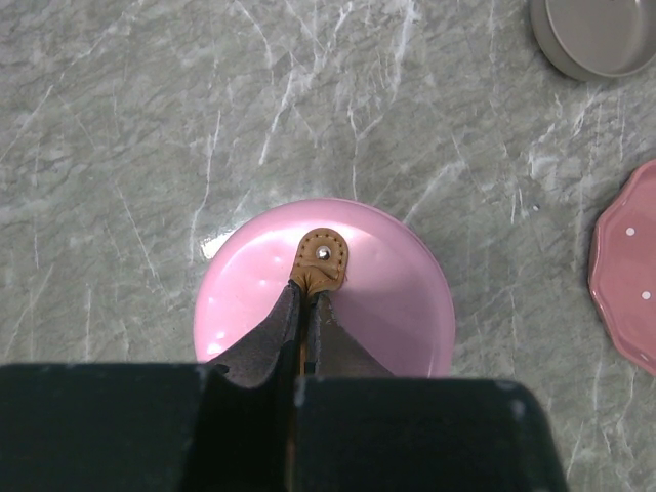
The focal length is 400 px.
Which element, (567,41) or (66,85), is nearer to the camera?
(567,41)

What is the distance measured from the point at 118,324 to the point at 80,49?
242 mm

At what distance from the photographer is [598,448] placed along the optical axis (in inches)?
12.90

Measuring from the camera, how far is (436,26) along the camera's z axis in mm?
329

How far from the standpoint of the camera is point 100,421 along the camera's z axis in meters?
0.030

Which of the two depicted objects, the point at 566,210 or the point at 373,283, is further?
the point at 566,210

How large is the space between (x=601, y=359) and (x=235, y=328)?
317 millimetres

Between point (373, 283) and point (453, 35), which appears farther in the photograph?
point (453, 35)

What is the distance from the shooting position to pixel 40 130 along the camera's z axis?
34.9cm

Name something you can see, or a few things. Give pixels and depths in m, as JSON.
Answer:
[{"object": "grey dish", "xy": [599, 35], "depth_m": 0.321}]

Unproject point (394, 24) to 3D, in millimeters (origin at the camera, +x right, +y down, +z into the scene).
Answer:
(56, -186, 330)

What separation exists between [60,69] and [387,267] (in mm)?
361

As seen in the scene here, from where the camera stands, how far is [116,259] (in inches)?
13.65

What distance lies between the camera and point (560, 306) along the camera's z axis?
327mm

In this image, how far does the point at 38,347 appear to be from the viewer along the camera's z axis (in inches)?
13.86

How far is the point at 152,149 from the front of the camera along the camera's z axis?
34.3 cm

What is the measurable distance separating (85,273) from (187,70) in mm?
197

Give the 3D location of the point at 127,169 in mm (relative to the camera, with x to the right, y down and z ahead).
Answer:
(-172, -68, 345)
